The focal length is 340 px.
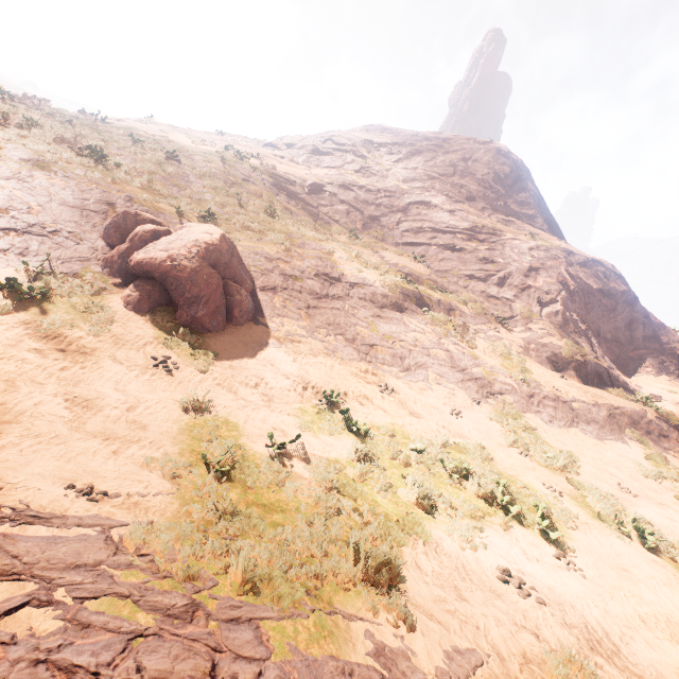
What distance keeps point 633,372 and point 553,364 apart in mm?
11819

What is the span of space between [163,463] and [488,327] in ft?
56.0

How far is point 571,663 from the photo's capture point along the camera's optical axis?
4.15 m

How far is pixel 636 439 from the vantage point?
1515cm

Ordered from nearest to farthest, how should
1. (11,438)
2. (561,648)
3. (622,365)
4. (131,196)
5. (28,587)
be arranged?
(28,587), (561,648), (11,438), (131,196), (622,365)

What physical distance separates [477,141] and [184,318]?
47.7 metres

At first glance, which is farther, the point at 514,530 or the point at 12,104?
the point at 12,104

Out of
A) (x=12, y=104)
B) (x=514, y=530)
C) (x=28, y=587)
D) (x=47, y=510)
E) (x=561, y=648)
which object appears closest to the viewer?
(x=28, y=587)

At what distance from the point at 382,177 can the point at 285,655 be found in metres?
34.3

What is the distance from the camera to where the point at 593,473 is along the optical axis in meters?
11.4

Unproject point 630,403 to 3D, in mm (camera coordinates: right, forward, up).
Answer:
(14610, 17031, -3220)

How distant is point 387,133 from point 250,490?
188 feet

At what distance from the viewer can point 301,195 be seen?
24.8 meters

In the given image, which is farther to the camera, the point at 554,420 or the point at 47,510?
the point at 554,420

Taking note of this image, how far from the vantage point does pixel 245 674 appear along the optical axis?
2324 millimetres

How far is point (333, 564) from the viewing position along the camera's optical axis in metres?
4.16

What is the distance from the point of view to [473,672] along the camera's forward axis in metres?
3.43

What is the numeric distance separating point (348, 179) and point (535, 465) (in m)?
26.4

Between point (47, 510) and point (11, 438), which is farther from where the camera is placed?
point (11, 438)

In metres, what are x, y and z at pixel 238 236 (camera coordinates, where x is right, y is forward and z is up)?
(-4.58, 15.35, 4.68)

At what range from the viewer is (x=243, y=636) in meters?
2.68

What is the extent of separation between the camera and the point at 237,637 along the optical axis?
8.66ft

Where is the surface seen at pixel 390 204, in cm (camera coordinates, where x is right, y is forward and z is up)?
(427, 2817, 1122)
